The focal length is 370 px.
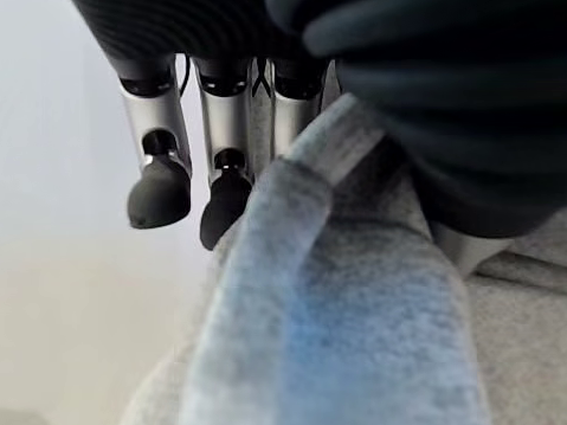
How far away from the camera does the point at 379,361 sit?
0.08 meters

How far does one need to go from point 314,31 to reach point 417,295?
57 mm

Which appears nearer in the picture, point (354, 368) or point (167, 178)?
point (354, 368)

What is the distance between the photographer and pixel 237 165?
0.456 feet

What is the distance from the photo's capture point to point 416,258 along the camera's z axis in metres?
0.09

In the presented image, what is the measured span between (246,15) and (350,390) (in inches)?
3.06

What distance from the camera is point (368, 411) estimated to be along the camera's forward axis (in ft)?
0.24

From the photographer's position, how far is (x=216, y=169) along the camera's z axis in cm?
14.0

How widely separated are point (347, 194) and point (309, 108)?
0.05 metres

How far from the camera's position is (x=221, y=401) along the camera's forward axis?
68 millimetres

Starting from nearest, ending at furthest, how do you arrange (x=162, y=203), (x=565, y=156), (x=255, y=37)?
(x=565, y=156) < (x=255, y=37) < (x=162, y=203)

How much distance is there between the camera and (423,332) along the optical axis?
8.0 centimetres

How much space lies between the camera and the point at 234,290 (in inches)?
2.97

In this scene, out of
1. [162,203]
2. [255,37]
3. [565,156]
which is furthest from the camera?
[162,203]

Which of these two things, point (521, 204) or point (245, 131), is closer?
point (521, 204)

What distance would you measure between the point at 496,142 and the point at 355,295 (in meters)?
0.04

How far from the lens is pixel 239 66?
11.8 cm

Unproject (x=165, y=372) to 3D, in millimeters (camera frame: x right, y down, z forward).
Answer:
(-25, 34, 77)

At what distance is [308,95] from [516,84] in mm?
75

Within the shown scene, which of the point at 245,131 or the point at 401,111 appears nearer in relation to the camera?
the point at 401,111

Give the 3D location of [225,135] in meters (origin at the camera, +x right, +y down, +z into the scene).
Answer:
(-0.021, -0.028, 0.133)

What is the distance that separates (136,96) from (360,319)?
0.306 ft

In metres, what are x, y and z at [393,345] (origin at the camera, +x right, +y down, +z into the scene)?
(0.023, 0.028, 0.079)
